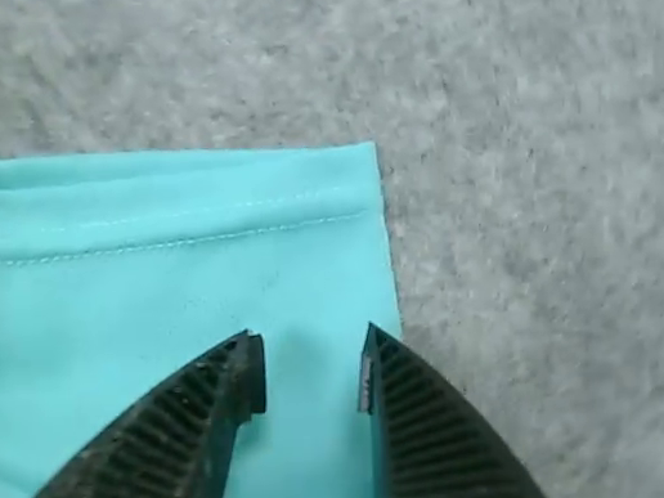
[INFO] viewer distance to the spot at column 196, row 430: 9.8 cm
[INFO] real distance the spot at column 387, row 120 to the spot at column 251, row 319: 6.0 cm
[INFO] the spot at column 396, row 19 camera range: 15.0 cm
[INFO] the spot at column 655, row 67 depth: 16.1 cm
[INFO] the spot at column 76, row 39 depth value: 13.5 cm
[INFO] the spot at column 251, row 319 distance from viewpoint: 13.3 cm
